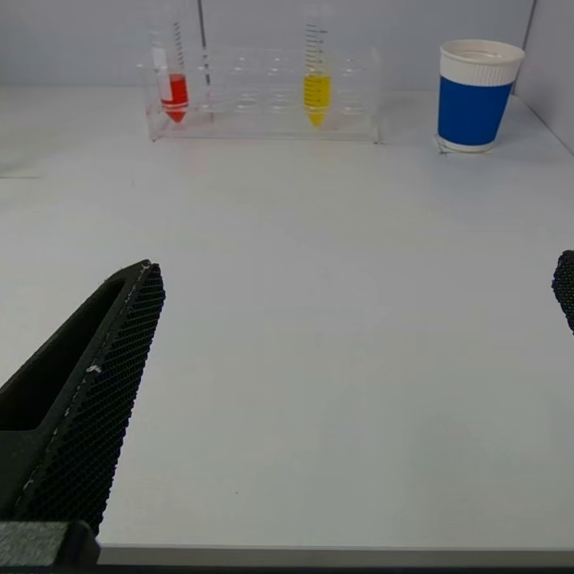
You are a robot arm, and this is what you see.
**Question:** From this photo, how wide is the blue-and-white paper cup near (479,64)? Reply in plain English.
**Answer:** The true width of the blue-and-white paper cup near (479,64) is 6 cm.

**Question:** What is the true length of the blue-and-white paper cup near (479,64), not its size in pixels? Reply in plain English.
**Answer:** A ruler laid along the blue-and-white paper cup near (479,64) would read about 11 cm.

